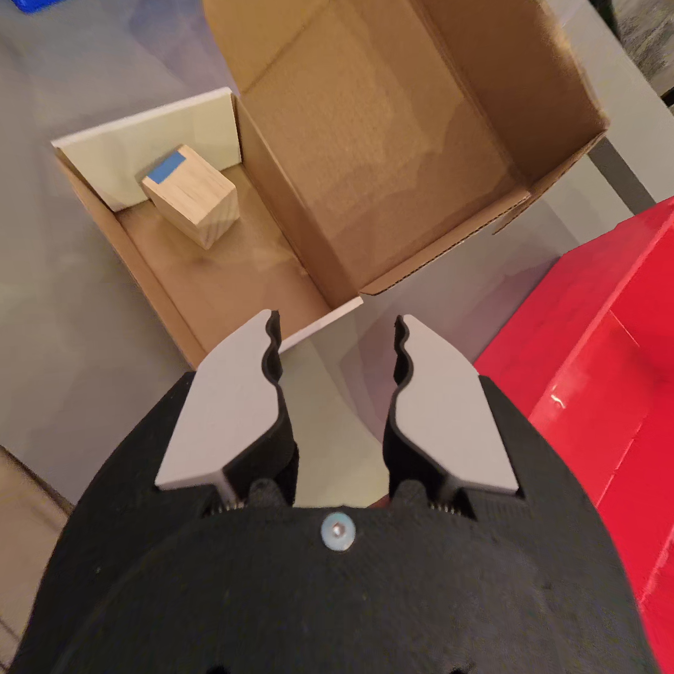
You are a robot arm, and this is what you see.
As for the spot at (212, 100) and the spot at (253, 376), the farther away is the spot at (212, 100).
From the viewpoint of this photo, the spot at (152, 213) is 20.6 centimeters away.
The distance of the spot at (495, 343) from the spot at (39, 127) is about 38.4 centimeters.
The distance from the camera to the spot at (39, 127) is 19.5 centimeters.
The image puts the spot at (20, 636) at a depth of 17.1 centimeters.
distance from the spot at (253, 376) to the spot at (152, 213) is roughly 19.0 centimeters
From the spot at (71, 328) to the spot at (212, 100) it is 17.1 centimeters.
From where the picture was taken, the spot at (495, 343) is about 25.6 centimeters away.
